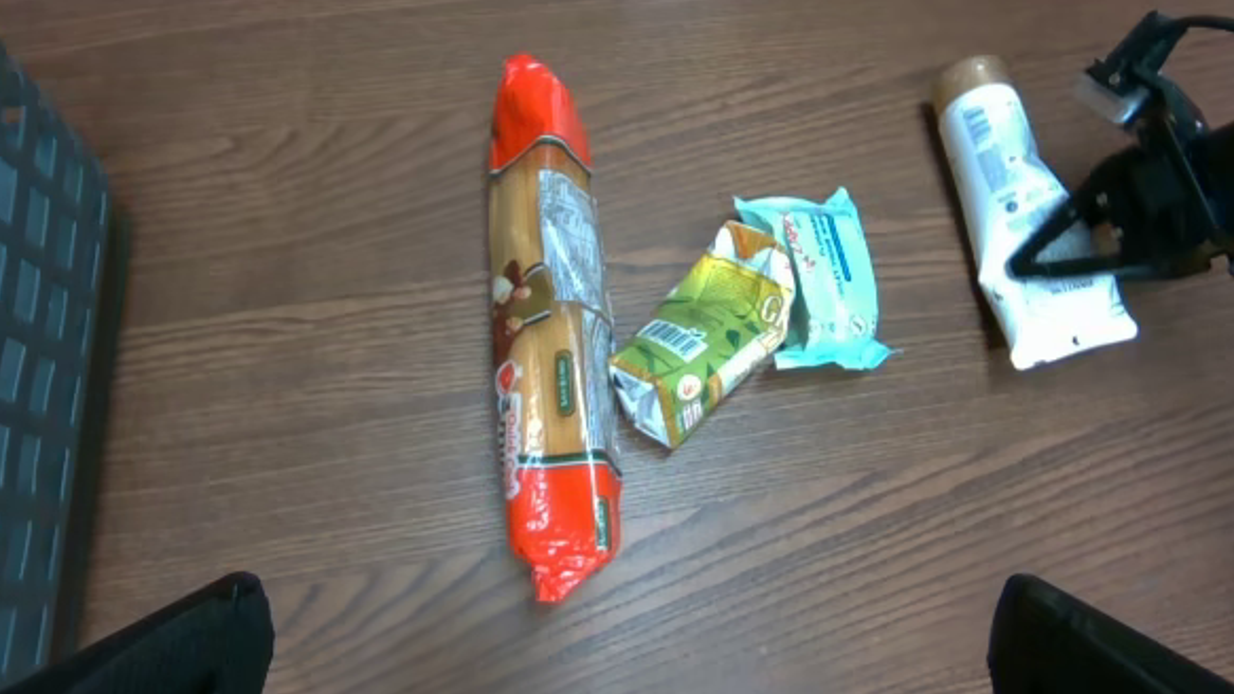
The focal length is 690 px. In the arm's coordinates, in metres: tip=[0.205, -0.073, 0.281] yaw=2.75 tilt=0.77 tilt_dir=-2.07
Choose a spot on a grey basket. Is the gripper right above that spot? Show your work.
Grey basket: pixel (30, 248)
Where the gripper would land: (560, 597)
Gap right in the image ≈ -0.240 m
Gap up in the image ≈ 0.144 m
Image right, in the arm's axes = (cos(yaw), sin(yaw)) = (cos(2.75), sin(2.75)) = (-0.924, 0.382)
Image up, in the arm's axes = (-sin(yaw), cos(yaw)) = (-0.382, -0.924)
Move = gap right × image right + gap up × image up = -0.240 × (-0.924, 0.382) + 0.144 × (-0.382, -0.924) = (0.167, -0.225) m
New position = tip + move = (0.205, -0.073) + (0.167, -0.225) = (0.372, -0.298) m
Distance to move = √(0.167² + (-0.225)²) = 0.280 m
Lined up (within 0.02 m)? 0.280 ≥ 0.02, so no
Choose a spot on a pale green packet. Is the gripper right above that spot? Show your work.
Pale green packet: pixel (835, 316)
Where the gripper would land: (560, 597)
Gap right in the image ≈ 0.150 m
Gap up in the image ≈ 0.152 m
Image right, in the arm's axes = (cos(yaw), sin(yaw)) = (cos(2.75), sin(2.75)) = (-0.924, 0.382)
Image up, in the arm's axes = (-sin(yaw), cos(yaw)) = (-0.382, -0.924)
Move = gap right × image right + gap up × image up = 0.150 × (-0.924, 0.382) + 0.152 × (-0.382, -0.924) = (-0.197, -0.083) m
New position = tip + move = (0.205, -0.073) + (-0.197, -0.083) = (0.008, -0.156) m
Distance to move = √((-0.197)² + (-0.083)²) = 0.214 m
Lined up (within 0.02 m)? 0.214 ≥ 0.02, so no
